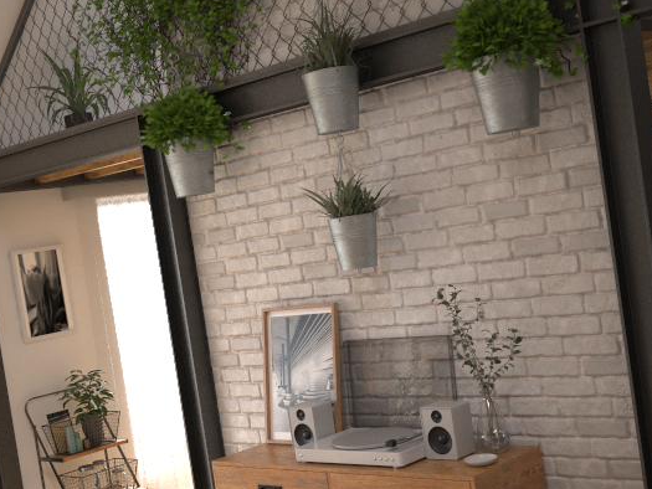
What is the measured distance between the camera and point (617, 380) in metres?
3.81

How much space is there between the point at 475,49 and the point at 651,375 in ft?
3.95

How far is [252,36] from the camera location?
4697mm

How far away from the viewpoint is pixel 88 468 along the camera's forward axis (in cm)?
640

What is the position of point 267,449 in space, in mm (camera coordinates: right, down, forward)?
(-243, 858, 4566)

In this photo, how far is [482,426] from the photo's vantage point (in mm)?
3946

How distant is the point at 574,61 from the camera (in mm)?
3785

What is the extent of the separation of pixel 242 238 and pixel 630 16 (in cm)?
198

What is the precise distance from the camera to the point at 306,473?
4144mm

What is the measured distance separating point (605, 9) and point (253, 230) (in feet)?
5.91

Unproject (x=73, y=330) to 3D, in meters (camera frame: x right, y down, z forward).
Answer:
(-1.61, 0.55, 6.89)

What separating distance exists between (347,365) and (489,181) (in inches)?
39.1

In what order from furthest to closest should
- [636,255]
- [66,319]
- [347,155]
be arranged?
1. [66,319]
2. [347,155]
3. [636,255]

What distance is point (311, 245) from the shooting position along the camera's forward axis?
4.62 meters

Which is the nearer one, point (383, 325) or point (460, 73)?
point (460, 73)

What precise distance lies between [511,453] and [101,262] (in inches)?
153

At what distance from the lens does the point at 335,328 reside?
4.49 meters

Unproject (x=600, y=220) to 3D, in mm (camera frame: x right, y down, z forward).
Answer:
(904, -78, 3788)

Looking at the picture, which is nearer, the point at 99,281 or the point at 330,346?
the point at 330,346

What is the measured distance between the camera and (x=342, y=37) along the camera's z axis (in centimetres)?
437

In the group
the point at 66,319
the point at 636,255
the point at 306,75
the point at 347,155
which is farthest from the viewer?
the point at 66,319

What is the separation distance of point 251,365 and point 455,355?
3.90 feet

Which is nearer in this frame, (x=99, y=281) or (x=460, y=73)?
(x=460, y=73)
